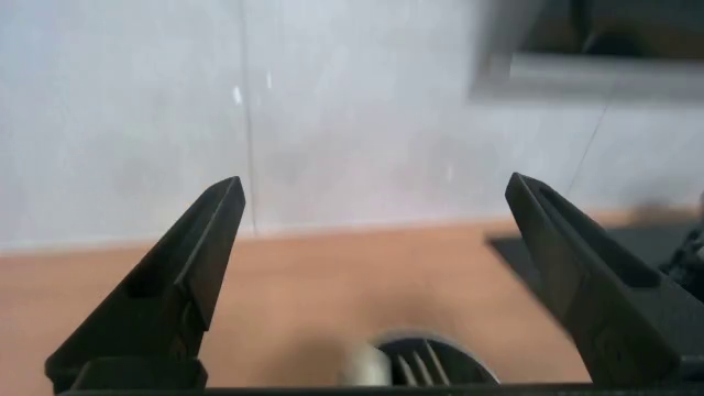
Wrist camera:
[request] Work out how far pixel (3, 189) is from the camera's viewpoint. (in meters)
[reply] Around 0.587 metres
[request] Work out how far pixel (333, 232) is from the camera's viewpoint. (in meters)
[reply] Around 0.763 metres
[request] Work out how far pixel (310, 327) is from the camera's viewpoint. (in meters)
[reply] Around 0.548 metres
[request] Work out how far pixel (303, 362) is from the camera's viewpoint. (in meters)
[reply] Around 0.496 metres
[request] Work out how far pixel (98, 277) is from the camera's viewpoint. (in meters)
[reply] Around 0.566 metres
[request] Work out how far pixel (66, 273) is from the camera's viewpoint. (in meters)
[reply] Around 0.565 metres
